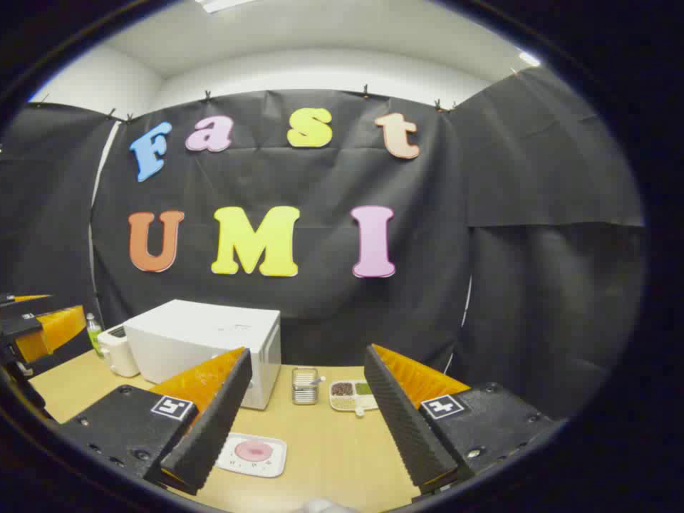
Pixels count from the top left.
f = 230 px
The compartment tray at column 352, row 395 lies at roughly 21.0 inches from the camera.
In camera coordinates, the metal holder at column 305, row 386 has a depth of 21.9 inches.
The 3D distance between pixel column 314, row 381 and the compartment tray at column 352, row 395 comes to 4.8 inches.
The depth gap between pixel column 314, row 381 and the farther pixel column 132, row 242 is 3.6 inches.
